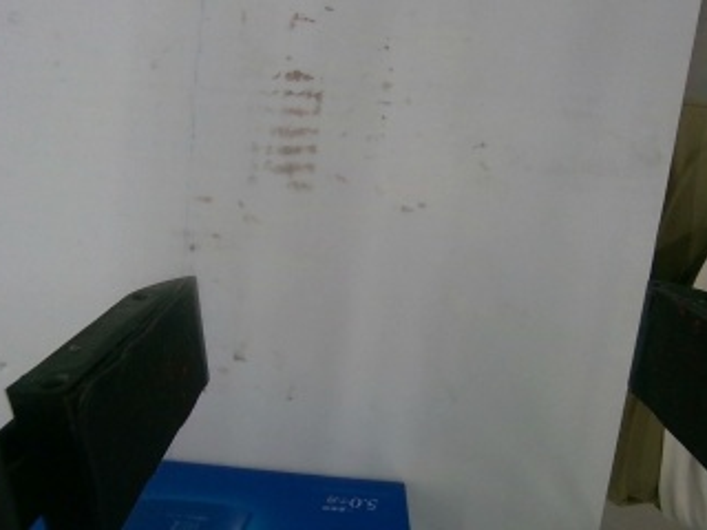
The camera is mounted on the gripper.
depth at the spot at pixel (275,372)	308 mm
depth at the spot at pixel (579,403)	310 mm
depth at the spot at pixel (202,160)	296 mm
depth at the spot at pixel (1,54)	291 mm
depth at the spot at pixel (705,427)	75 mm
